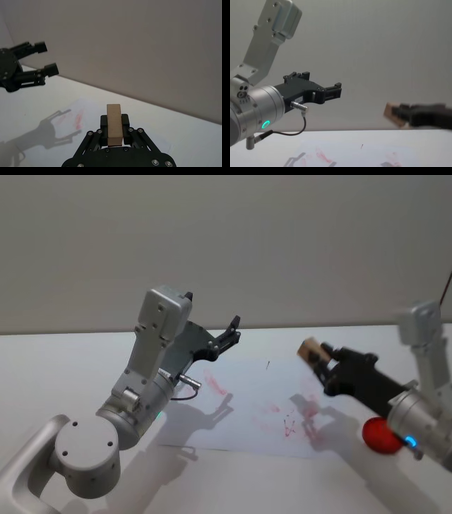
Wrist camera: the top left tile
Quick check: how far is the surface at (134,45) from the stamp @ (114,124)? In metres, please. 0.238
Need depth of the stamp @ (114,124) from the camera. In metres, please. 0.155
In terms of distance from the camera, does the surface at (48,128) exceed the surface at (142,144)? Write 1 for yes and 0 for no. 1
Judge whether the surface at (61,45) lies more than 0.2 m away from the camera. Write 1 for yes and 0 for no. 1
